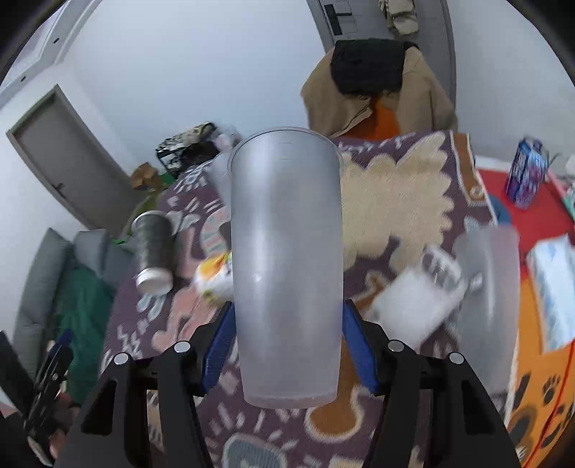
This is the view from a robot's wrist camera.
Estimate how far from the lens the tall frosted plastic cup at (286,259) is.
10cm
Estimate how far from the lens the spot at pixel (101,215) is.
185cm
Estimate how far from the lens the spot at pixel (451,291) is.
15cm
